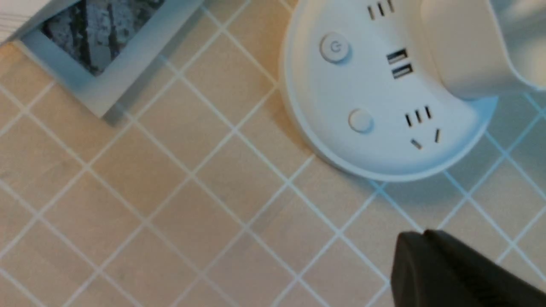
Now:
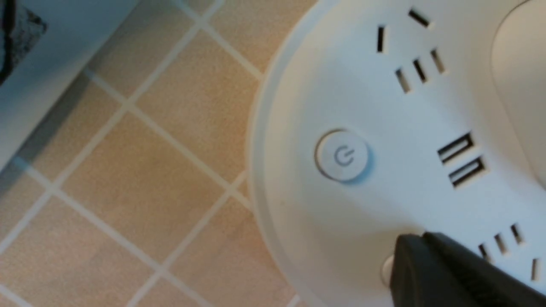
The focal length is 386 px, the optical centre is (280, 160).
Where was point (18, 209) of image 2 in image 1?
[156, 84]
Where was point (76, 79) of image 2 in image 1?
[193, 15]
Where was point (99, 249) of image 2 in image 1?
[198, 111]
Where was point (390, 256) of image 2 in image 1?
[357, 108]
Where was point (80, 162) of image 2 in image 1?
[191, 61]
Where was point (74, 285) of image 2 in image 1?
[182, 130]
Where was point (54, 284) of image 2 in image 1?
[172, 128]
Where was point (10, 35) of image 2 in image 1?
out of view
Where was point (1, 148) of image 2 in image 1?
[151, 49]
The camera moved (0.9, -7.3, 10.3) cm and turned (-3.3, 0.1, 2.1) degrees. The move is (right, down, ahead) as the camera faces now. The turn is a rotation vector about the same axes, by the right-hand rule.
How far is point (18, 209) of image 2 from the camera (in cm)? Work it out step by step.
In image 1: (156, 84)
Lens distortion: small
Corrected for the turn = (156, 84) rotated by (3.3, -0.1, -2.1) degrees = (151, 65)
Shift in y = 65 - 209 = -144 px
Pixels from centre = 65 - 160 = -95 px
Depth = (focal length * move down - pixels from centre * move ahead) / shift = (386 * (-7.3) - (-95) * 10.3) / (-144) = (-2817.8 - (-978.5)) / (-144) = -1839.3 / (-144) = 12.8 cm
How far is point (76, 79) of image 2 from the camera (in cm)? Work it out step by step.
In image 1: (193, 15)
Lens distortion: small
Corrected for the turn = (193, 15) rotated by (3.3, -0.1, -2.1) degrees = (184, -8)
Shift in x = 184 - 76 = 108 px
Pixels from centre = 184 - 280 = -96 px
Depth = (focal length * move right - pixels from centre * move ahead) / shift = (386 * 0.9 - (-96) * 10.3) / 108 = (347.4 - (-988.8)) / 108 = 1336.2 / 108 = 12.4 cm
